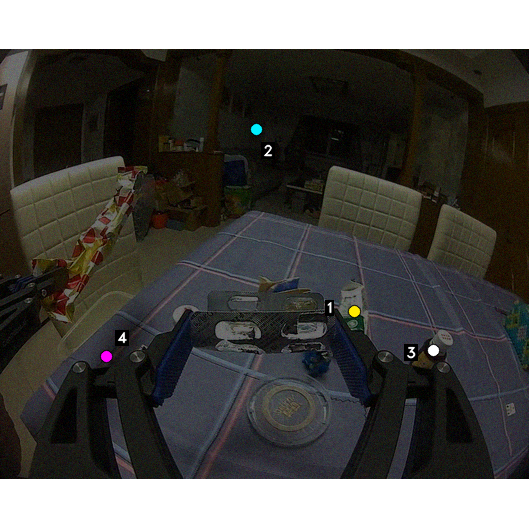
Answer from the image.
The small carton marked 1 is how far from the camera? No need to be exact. It's roughly 26 centimeters from the lens.
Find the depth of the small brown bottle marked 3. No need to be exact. I'd say 21 centimeters.
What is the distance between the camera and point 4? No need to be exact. Its depth is about 20 centimeters.
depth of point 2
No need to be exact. It's roughly 466 centimeters from the lens.
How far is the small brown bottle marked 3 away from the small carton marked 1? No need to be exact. ~13 centimeters
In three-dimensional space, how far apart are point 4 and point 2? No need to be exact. 564 centimeters
